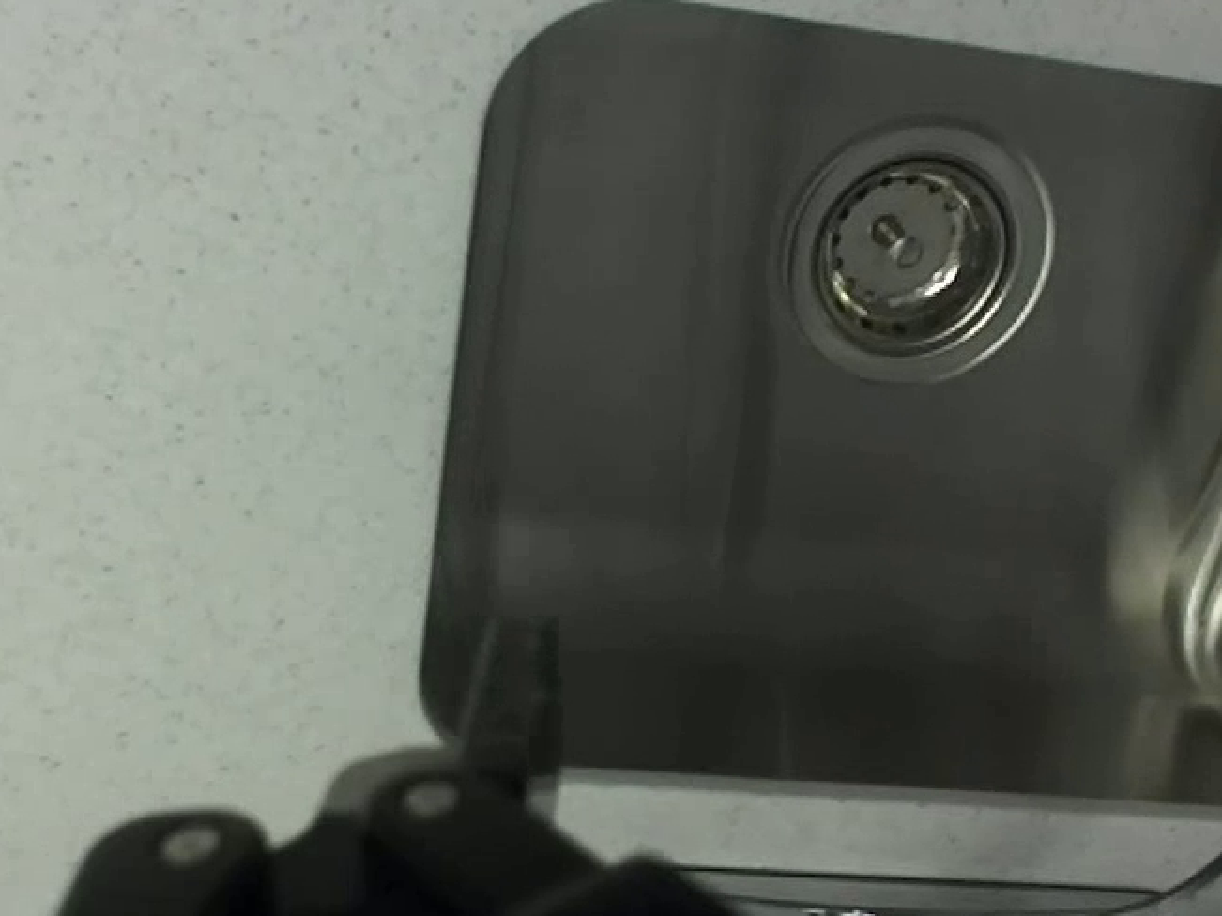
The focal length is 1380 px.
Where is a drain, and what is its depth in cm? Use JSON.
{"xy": [920, 229], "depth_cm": 59.2}
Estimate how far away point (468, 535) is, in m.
0.59
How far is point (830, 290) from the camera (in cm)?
59.2
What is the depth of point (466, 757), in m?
0.13
